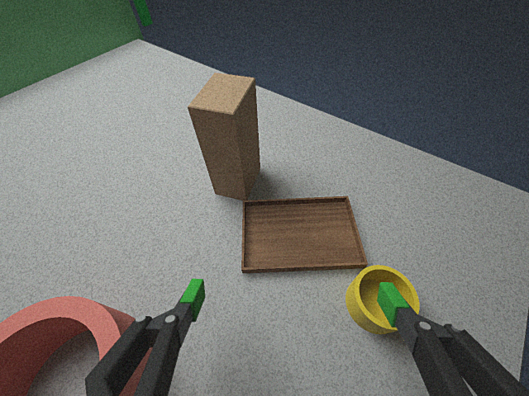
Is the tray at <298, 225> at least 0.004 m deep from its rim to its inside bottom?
Yes
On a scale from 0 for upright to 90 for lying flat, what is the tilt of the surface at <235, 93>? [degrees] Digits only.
90
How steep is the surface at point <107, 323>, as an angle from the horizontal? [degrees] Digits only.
0
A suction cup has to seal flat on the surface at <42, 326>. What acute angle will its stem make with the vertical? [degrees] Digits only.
90
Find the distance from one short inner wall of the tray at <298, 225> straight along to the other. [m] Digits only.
0.105
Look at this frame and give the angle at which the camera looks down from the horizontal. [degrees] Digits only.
54
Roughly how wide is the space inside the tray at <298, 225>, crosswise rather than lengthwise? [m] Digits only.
0.069
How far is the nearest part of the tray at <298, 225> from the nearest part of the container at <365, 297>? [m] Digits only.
0.007
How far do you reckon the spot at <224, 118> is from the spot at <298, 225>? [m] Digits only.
0.124
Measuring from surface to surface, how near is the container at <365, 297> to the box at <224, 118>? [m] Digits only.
0.128
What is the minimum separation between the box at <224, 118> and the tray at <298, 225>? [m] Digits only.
0.005
